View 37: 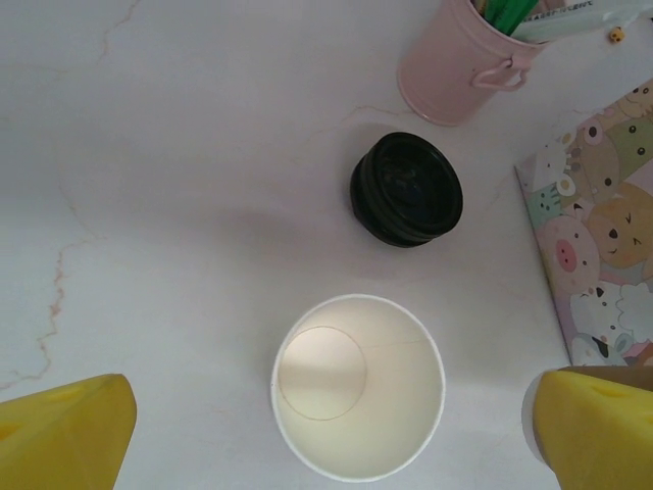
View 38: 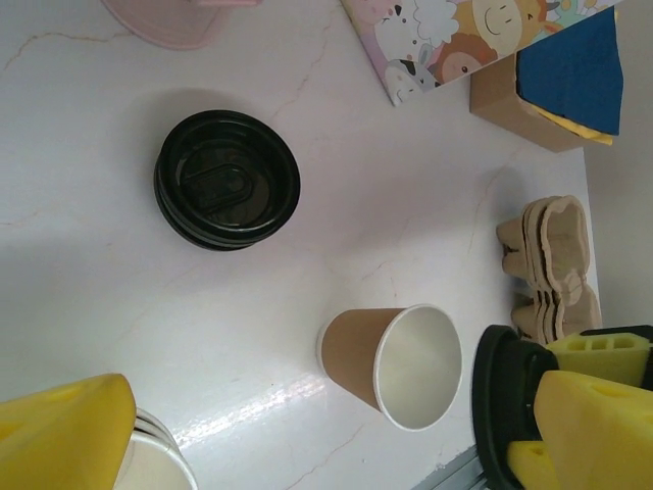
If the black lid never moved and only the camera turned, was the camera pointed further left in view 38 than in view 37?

no

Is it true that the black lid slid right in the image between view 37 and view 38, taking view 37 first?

no

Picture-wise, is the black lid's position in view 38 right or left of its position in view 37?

left

